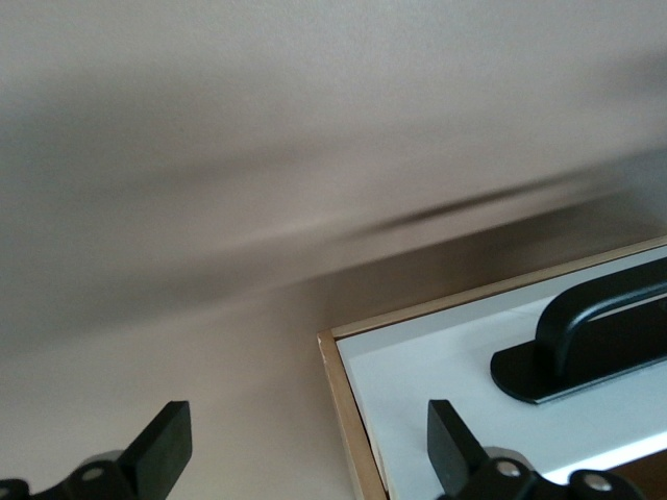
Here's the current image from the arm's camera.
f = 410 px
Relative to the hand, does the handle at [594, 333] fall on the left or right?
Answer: right
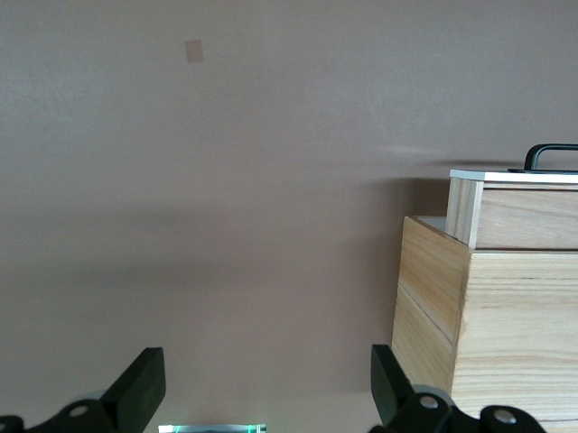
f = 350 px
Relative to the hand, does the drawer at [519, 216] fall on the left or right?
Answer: right
